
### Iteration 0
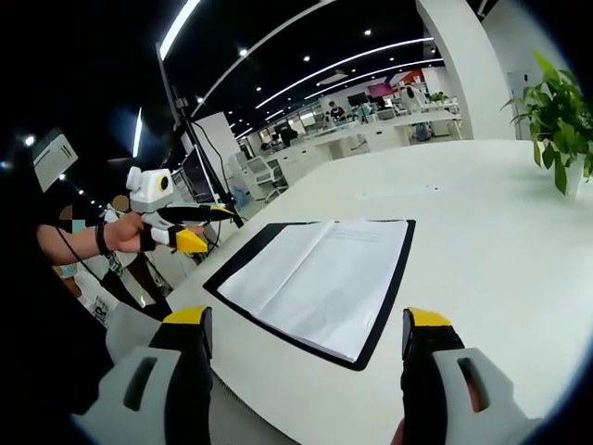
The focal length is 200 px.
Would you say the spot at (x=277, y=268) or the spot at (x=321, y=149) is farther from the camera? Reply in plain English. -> The spot at (x=321, y=149) is the more distant one.
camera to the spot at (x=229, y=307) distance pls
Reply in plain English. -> It's about 0.375 m away.
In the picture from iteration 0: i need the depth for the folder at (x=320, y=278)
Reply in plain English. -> 0.341 m or so.

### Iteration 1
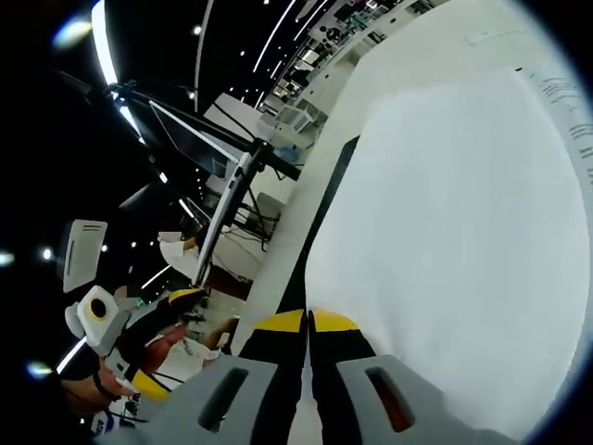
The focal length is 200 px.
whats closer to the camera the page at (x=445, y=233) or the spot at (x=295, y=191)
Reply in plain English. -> The page at (x=445, y=233) sits closer.
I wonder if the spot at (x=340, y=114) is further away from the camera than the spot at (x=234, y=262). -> No.
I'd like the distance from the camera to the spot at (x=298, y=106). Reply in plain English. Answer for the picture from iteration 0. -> It's 5.249 m away.
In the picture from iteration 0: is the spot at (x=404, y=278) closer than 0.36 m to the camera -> Yes.
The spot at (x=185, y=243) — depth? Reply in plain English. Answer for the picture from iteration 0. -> 0.225 m.
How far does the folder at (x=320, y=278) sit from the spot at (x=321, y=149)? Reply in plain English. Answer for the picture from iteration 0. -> About 2.814 m apart.
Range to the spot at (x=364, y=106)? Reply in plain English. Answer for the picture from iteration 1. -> Somewhere near 0.318 m.
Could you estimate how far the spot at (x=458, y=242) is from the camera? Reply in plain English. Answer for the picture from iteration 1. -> 0.090 m from the camera.
